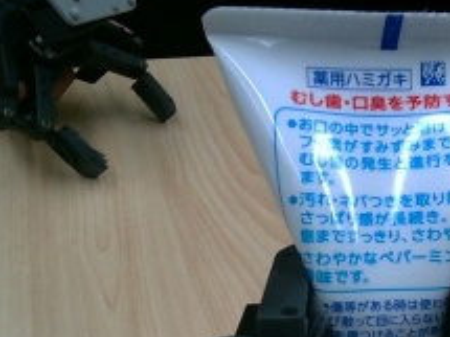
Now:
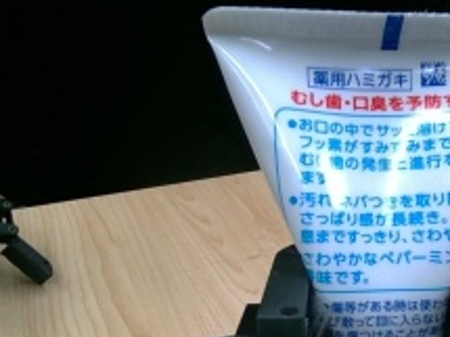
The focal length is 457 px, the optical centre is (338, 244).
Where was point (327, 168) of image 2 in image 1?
moved
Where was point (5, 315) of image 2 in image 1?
[137, 143]
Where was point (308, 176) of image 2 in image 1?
moved
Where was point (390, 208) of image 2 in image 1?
moved
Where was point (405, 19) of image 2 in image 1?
moved
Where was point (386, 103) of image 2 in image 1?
moved
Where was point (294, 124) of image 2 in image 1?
moved
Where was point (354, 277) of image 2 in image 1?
moved
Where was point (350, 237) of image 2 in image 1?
moved
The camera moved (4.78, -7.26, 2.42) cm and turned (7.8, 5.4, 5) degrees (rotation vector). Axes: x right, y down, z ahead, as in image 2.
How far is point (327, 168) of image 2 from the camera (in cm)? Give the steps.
Match in image 1: it moved, so can't triangulate
Depth by eye ≈ 7.9 cm
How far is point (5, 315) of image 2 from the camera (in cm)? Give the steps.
Match in image 1: (137, 143)
Lens distortion: small
Without the rotation = (137, 143) rotated by (-7.8, -5.4, -5) degrees = (82, 224)
Disparity in y = 224 − 315 = -91 px
Pixels from centre = 224 − 244 = -20 px
Depth = (focal length × move down − pixels from centre × move ahead) / disparity = (457 × (-7.26) − (-20) × 2.42) / (-91) = (-3317.82 − (-48.4)) / (-91) = -3269.42 / (-91) = 35.9 cm
